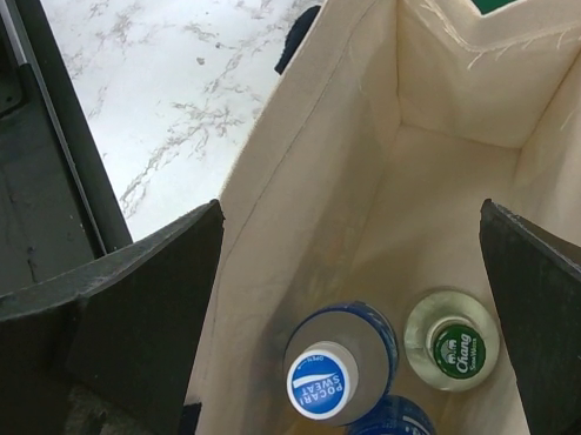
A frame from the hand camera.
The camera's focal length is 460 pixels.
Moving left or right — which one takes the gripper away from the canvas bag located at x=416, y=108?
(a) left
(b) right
(a) left
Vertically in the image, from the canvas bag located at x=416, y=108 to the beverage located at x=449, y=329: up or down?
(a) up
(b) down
(b) down
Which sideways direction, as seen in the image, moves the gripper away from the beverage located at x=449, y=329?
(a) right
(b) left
(b) left
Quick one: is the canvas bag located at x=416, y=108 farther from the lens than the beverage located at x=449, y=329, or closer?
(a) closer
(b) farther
(b) farther
